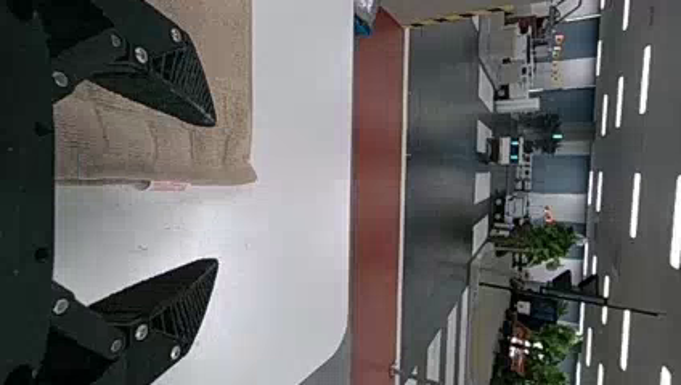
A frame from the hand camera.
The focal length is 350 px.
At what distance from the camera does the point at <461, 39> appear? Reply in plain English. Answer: The depth at the point at <461, 39> is 4.79 metres.
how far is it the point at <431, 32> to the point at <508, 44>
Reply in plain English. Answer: Straight-line distance, the point at <431, 32> to the point at <508, 44>: 3.31 metres.
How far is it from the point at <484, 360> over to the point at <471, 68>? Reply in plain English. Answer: distance from the point at <484, 360> to the point at <471, 68> is roughly 6.03 metres
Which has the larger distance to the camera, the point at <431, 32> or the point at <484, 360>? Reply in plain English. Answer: Measured from the camera, the farther of the point at <431, 32> and the point at <484, 360> is the point at <484, 360>.
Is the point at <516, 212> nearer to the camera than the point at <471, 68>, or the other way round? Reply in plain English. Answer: Of the point at <471, 68> and the point at <516, 212>, the one in front from the camera's view is the point at <471, 68>.
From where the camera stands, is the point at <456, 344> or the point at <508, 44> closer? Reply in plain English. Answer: Out of the point at <456, 344> and the point at <508, 44>, closest to the camera is the point at <456, 344>.
